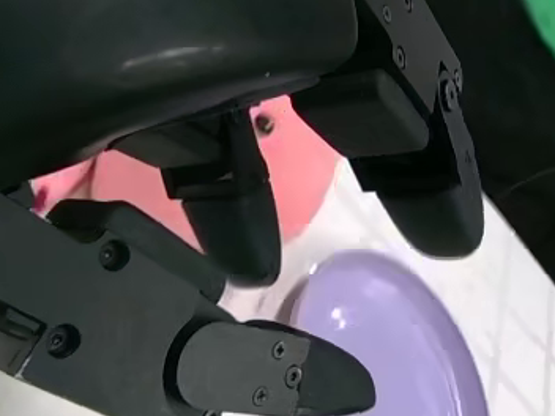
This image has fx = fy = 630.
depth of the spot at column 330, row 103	12.4 centimetres
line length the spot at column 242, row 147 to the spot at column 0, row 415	17.6 centimetres
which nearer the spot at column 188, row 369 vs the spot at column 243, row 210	the spot at column 188, row 369
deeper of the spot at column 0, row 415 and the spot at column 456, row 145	the spot at column 0, row 415
